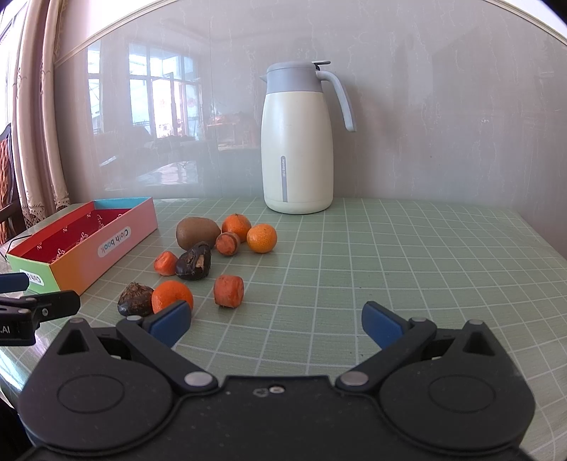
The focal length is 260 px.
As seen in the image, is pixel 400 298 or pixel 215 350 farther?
pixel 400 298

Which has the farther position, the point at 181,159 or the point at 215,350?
the point at 181,159

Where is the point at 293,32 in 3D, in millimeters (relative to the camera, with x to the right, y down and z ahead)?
(34, -440, 428)

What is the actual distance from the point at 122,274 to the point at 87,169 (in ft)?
2.074

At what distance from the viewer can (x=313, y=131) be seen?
1.321ft

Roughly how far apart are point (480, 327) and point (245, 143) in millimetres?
568

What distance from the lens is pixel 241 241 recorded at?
367 millimetres

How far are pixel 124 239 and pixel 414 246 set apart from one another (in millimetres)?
424

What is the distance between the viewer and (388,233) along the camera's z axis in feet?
1.228

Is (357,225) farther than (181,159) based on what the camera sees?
No

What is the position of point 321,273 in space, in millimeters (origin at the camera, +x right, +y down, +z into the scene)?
(50, 36, 294)

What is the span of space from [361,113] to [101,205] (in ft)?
1.849

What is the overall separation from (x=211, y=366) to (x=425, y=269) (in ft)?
0.841

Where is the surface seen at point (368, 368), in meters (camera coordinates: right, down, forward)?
(0.024, 0.033, 0.060)

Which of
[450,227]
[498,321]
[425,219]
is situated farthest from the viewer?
[425,219]

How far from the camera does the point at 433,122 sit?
443 millimetres

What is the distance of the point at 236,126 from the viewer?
547 millimetres

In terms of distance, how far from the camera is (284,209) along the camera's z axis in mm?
457

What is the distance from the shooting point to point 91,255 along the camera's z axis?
0.937 feet

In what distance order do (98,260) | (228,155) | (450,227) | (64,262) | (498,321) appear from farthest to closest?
(228,155) → (450,227) → (98,260) → (64,262) → (498,321)

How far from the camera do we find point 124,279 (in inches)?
11.79

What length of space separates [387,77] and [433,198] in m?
0.279

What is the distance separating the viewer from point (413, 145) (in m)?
0.478
